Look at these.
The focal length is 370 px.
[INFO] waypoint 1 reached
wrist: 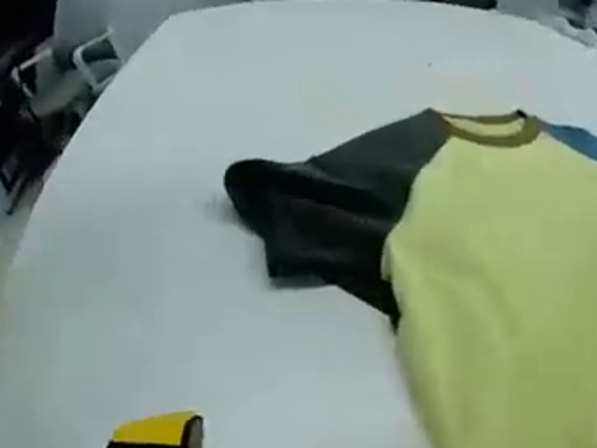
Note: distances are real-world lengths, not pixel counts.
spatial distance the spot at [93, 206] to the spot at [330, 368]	24.7 cm
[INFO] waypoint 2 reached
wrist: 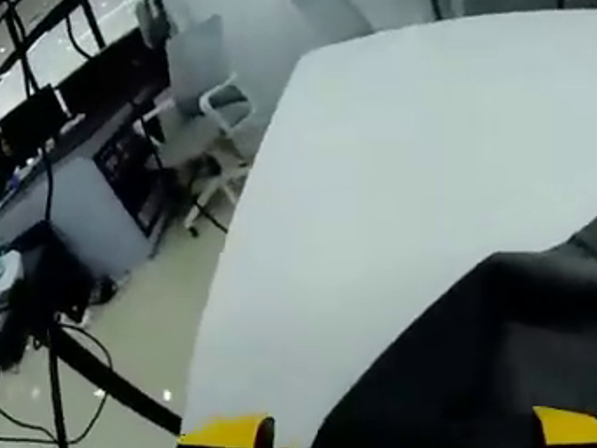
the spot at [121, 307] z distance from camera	179.8 cm
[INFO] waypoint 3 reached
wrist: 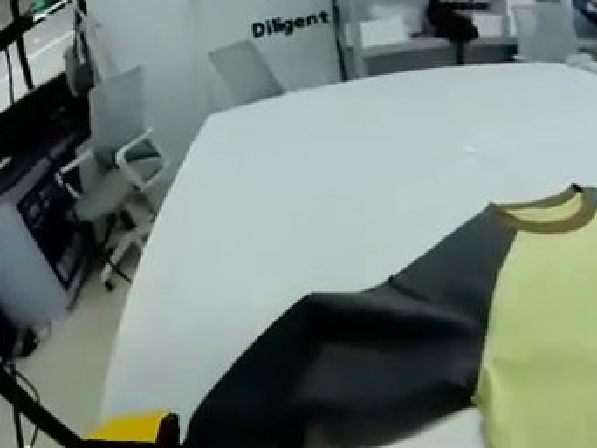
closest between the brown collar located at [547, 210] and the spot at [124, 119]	The brown collar located at [547, 210]
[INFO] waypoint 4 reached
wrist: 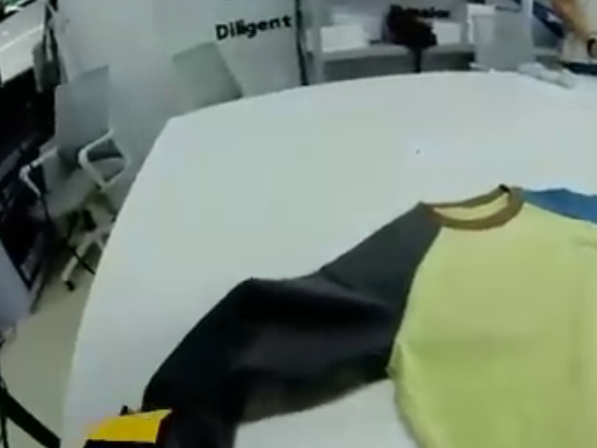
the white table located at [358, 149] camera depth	58.6 cm
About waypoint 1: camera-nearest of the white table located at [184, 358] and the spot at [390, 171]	The white table located at [184, 358]
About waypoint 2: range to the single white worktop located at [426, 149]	34.1 cm
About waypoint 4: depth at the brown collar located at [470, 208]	39.2 cm
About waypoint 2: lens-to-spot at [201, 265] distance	173.9 cm
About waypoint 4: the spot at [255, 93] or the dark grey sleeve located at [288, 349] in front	The dark grey sleeve located at [288, 349]
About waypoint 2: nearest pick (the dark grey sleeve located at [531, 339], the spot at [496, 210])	The dark grey sleeve located at [531, 339]
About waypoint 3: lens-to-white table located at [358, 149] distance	55.6 cm
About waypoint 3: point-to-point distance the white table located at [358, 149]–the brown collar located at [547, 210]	30.3 cm
